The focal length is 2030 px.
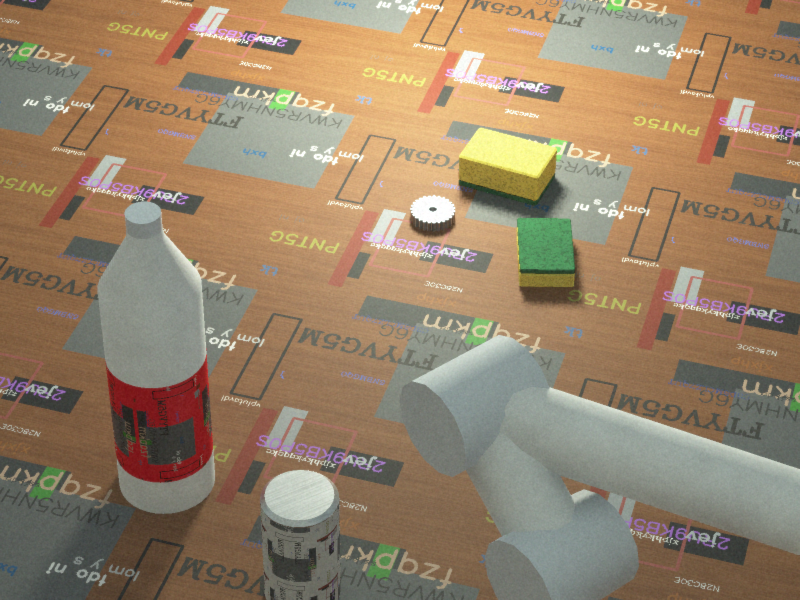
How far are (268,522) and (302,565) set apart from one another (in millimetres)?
50

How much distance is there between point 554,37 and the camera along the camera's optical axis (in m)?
2.446

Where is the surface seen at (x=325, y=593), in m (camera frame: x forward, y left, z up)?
(1.732, 0.064, -0.250)

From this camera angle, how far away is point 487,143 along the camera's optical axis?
2.211 metres

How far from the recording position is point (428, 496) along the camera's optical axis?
186.0 centimetres

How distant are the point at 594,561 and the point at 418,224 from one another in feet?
2.179

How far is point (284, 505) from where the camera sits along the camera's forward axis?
1.681m

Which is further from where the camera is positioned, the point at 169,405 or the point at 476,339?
the point at 476,339

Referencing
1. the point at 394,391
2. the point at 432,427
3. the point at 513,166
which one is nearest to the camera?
the point at 432,427

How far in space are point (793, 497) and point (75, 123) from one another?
3.495 ft

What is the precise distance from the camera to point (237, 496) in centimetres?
185.7

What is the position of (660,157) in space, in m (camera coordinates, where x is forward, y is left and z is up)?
(2.262, -0.290, 0.159)

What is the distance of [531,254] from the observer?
2091 millimetres

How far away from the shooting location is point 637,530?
1830 mm

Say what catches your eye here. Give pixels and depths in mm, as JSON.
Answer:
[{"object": "bottle", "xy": [157, 368], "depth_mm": 1726}]

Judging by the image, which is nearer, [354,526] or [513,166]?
[354,526]

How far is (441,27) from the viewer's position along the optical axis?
8.072ft

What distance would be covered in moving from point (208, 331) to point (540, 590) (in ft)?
1.935
